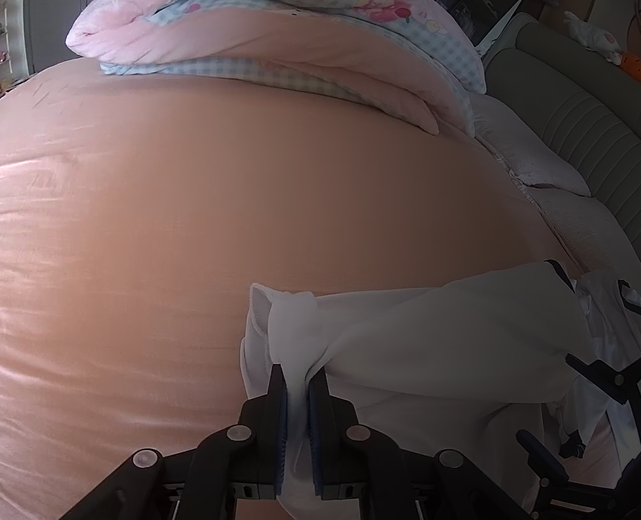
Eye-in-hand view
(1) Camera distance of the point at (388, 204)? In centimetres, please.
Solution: 39.7 centimeters.
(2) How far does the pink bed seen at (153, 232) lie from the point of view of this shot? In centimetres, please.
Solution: 27.0 centimeters.
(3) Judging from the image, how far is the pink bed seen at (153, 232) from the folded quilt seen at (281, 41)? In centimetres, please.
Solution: 45.0 centimeters.
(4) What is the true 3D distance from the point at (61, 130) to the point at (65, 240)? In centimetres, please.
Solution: 31.9 centimeters.
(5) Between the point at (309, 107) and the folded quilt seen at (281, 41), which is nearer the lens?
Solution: The folded quilt seen at (281, 41).
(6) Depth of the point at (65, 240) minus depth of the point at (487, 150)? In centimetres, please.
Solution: -50.6 centimeters.
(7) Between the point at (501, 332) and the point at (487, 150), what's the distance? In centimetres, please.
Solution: 75.0 centimeters.
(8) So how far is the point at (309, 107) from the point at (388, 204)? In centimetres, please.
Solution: 30.2 centimeters.
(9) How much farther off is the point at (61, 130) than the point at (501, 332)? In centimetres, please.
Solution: 17.4 centimeters.
